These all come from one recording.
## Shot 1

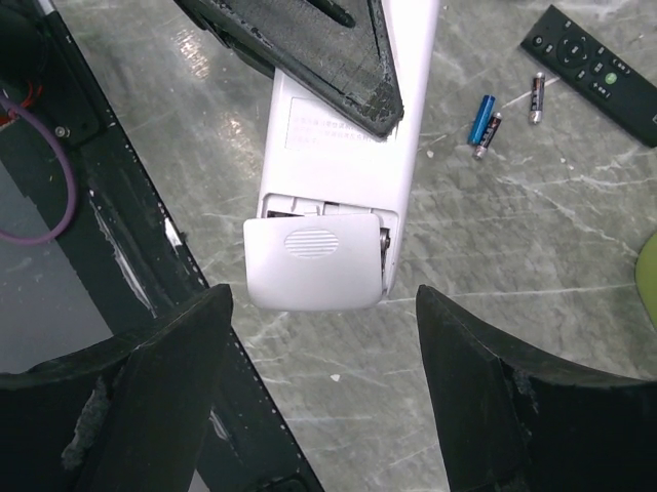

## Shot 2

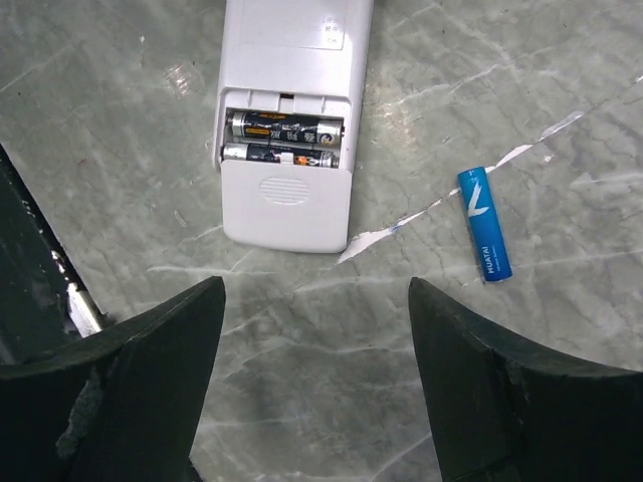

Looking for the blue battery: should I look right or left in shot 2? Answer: Right.
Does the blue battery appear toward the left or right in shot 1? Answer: Right.
